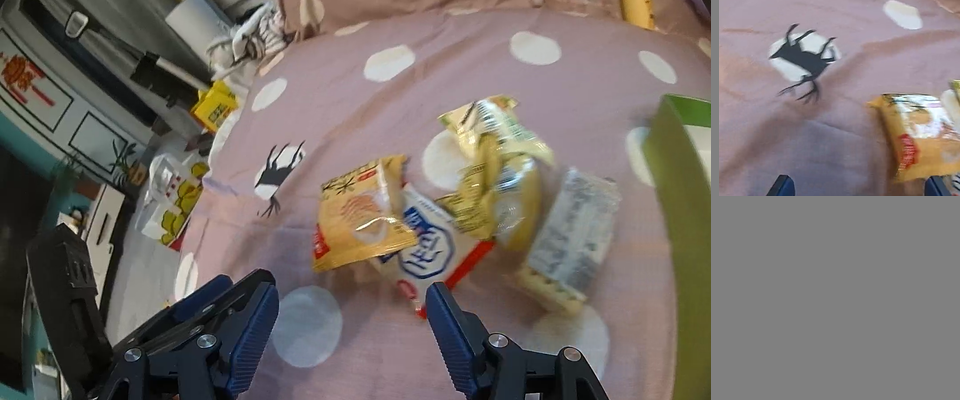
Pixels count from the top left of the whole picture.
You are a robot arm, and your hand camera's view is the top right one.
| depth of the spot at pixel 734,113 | 16.4 centimetres |
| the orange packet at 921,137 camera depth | 17.1 centimetres |
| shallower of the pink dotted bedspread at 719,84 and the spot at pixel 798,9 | the pink dotted bedspread at 719,84 |
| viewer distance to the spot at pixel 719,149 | 14.6 centimetres |
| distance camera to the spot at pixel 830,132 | 18.8 centimetres |
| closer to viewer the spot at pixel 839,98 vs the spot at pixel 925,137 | the spot at pixel 925,137 |
